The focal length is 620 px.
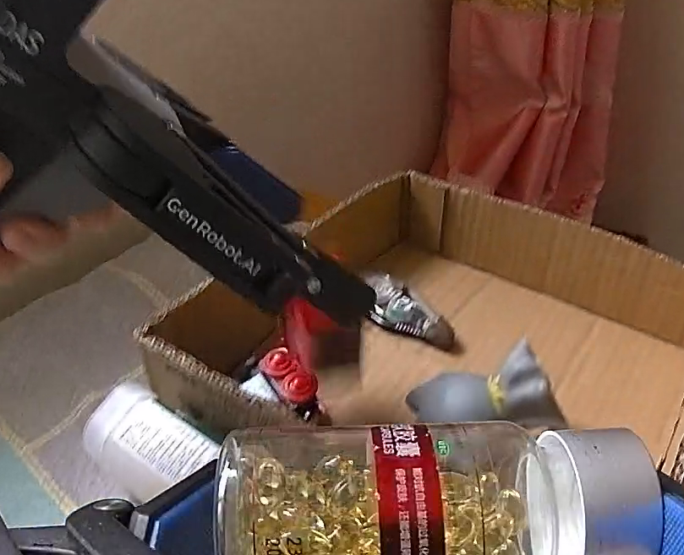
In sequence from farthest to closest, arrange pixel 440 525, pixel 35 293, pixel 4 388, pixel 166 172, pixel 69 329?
pixel 35 293, pixel 69 329, pixel 4 388, pixel 166 172, pixel 440 525

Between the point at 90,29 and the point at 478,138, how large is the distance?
0.577 m

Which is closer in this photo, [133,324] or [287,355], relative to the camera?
[287,355]

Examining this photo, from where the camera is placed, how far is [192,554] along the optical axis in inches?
4.28

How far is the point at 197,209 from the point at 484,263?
311 mm

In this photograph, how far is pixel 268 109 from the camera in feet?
2.245

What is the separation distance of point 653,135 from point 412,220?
2.453ft

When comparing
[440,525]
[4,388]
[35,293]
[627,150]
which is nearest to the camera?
[440,525]

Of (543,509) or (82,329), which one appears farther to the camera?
(82,329)

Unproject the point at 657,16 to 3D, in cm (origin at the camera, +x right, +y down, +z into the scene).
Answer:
(51.3, -45.6, 90.4)

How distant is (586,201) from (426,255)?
0.555 meters

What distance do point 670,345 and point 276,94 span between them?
49.0 cm

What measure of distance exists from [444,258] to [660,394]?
19.3 centimetres

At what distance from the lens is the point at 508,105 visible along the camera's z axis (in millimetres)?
833

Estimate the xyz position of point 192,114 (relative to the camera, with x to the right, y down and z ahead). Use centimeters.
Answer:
(-6.8, -7.3, 27.2)

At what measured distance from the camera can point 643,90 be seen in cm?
97.5

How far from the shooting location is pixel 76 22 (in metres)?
0.153

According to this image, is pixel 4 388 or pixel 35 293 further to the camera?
pixel 35 293

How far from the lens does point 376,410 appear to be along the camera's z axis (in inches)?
13.47

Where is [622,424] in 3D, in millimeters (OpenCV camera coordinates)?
(159, 84, 328)

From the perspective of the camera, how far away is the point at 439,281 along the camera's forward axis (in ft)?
1.472

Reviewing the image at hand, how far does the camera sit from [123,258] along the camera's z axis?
19.65 inches

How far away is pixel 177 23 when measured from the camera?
1.785 feet
